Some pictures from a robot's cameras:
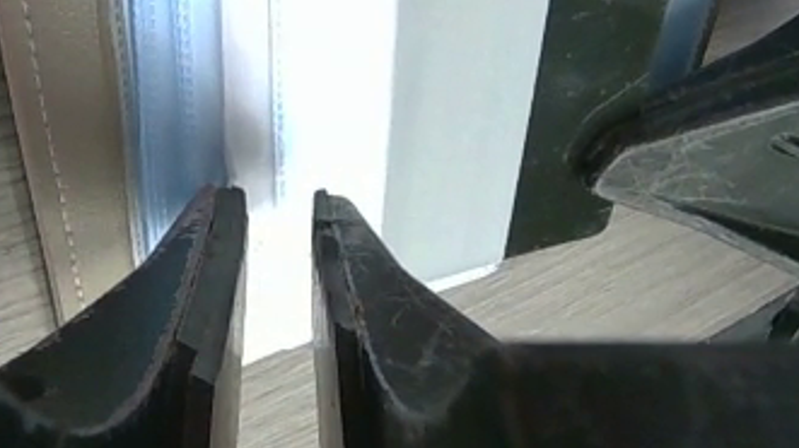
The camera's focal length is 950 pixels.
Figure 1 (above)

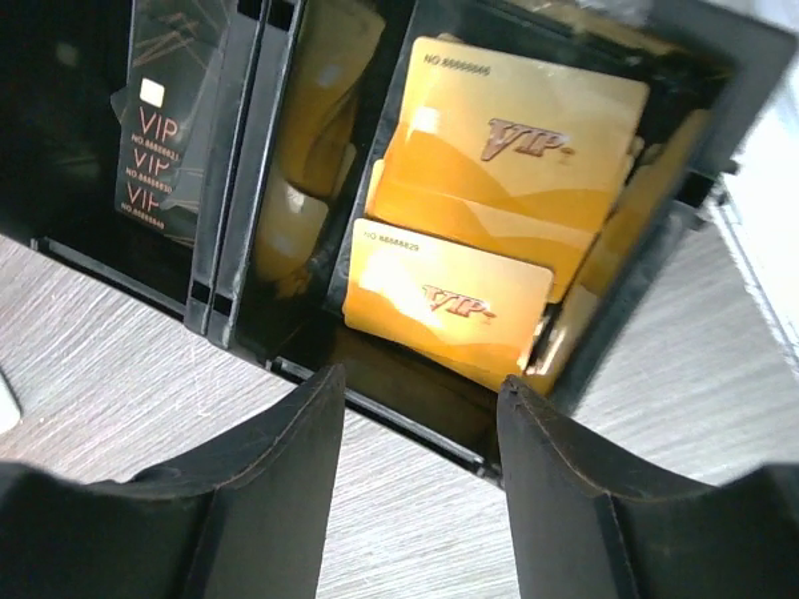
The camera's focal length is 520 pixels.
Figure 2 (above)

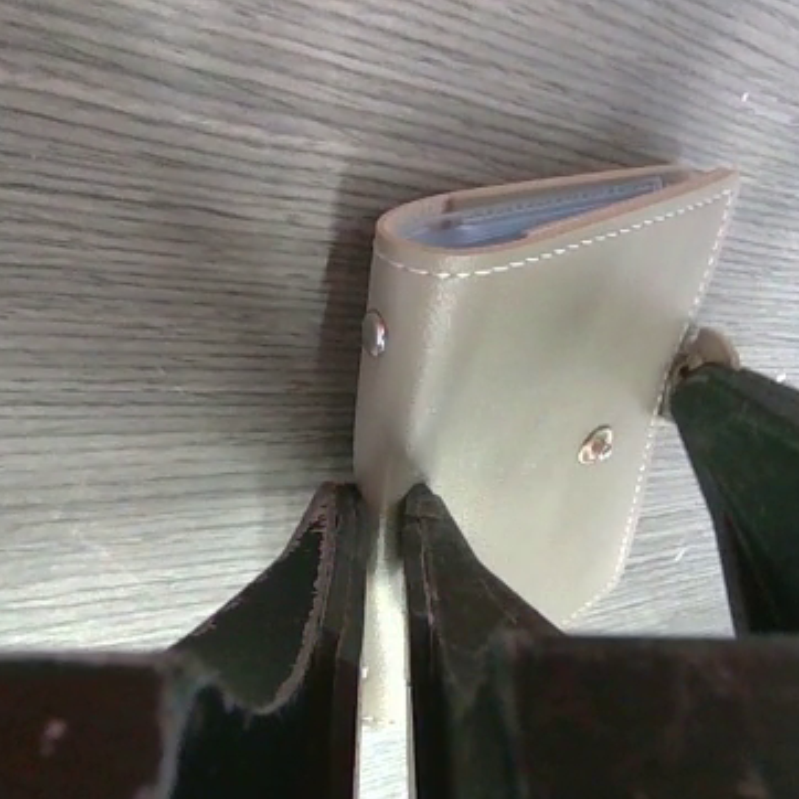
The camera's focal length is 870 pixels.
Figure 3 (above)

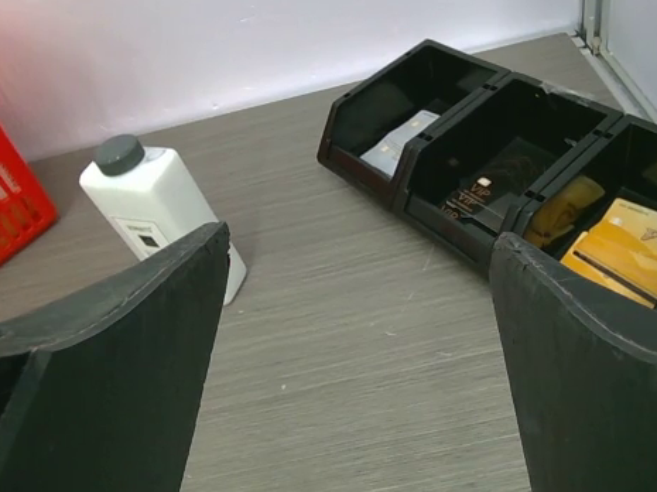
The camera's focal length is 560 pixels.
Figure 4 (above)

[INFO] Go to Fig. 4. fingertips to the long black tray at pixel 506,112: 430 mm
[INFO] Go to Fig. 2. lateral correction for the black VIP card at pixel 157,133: Left
